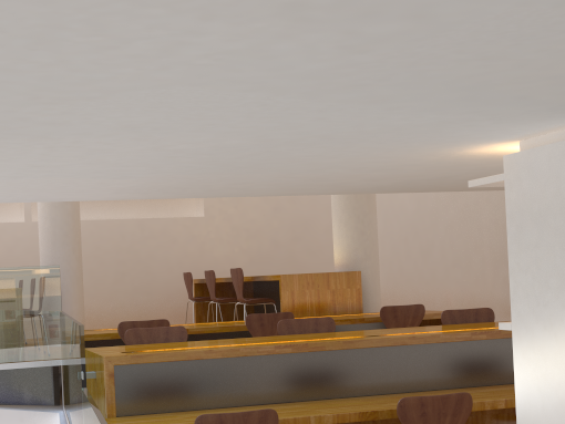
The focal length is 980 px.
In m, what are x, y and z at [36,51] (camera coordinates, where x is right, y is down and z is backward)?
(-0.28, -0.18, -1.11)

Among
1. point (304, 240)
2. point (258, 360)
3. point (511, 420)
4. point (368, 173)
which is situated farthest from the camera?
point (304, 240)

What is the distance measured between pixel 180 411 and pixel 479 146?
3.17 meters

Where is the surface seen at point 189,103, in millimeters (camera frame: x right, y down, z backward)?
(-141, -164, -1494)

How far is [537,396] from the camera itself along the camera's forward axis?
2086 millimetres

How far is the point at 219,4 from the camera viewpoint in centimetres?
97

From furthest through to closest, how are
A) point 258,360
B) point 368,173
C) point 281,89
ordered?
point 258,360 > point 368,173 > point 281,89

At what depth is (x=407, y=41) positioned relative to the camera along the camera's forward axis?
3.87 feet

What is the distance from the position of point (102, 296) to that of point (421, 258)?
3.81 meters

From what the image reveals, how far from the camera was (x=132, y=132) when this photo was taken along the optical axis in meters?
1.74

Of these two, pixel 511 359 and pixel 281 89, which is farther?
pixel 511 359

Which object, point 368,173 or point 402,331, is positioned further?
point 402,331

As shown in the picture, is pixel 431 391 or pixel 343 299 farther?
pixel 343 299

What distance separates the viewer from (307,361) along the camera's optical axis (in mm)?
5269

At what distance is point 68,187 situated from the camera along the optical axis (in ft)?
8.66

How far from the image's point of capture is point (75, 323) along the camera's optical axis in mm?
5185

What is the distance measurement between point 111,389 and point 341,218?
4.78 metres

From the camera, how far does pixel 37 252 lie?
11.5 metres

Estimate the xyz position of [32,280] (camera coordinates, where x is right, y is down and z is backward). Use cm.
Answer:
(-203, 56, -785)

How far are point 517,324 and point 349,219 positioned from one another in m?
7.20

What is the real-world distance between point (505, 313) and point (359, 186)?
7182mm

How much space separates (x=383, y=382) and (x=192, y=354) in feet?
3.61

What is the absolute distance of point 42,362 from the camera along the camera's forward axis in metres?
7.82
